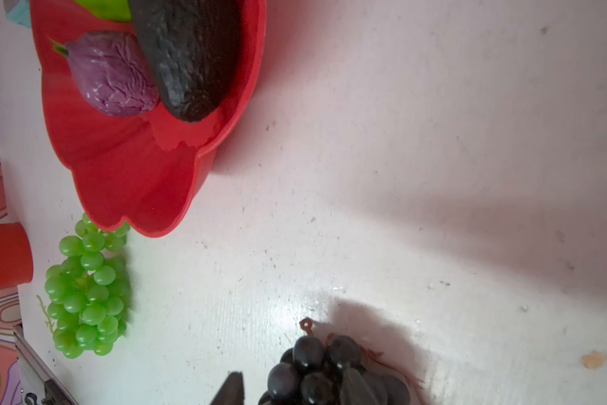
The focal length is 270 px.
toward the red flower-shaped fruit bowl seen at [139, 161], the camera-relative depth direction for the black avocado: farther
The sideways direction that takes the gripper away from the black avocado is right.
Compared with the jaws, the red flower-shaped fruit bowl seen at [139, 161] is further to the left in the image.
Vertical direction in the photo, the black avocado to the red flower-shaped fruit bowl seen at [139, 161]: down.
